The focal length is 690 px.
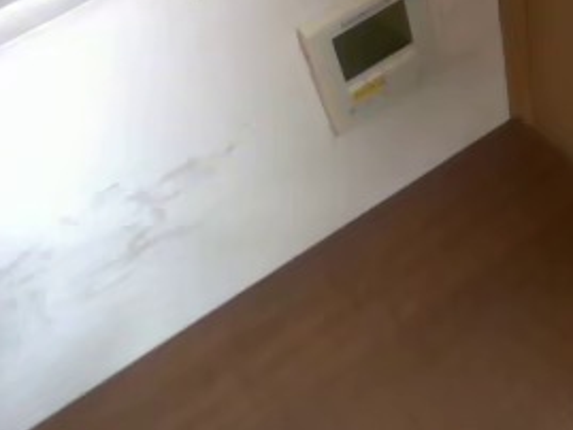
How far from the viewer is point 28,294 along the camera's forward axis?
0.66 meters

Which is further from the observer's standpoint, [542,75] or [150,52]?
[542,75]

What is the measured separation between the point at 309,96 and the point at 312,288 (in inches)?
8.64

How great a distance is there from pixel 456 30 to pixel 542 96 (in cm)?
14.1

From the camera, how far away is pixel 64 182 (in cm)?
60.4

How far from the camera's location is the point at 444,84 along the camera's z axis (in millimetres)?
735

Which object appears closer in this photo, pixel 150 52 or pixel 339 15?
pixel 150 52

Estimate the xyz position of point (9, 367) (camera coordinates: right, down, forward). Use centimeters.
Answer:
(-25.4, 14.4, 70.7)

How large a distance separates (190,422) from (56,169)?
283 millimetres

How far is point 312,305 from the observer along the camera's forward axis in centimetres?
75.4

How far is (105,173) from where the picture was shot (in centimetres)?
61.8

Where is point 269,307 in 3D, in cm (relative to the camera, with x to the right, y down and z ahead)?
(-1.5, 10.1, 77.0)

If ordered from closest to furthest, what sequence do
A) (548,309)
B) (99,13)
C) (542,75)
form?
(99,13) < (548,309) < (542,75)

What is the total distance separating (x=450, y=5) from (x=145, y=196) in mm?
342

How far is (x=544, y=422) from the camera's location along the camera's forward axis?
0.59 metres

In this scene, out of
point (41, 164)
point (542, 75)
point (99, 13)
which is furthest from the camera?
point (542, 75)

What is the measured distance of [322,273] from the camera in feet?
2.55

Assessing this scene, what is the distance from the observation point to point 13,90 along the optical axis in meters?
0.54

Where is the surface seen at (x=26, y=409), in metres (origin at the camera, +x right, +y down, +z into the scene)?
(-0.256, 0.198, 0.753)

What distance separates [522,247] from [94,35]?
1.502ft

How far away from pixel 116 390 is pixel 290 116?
1.133ft

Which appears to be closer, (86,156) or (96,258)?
(86,156)

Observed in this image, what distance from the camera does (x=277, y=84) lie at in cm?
63.7
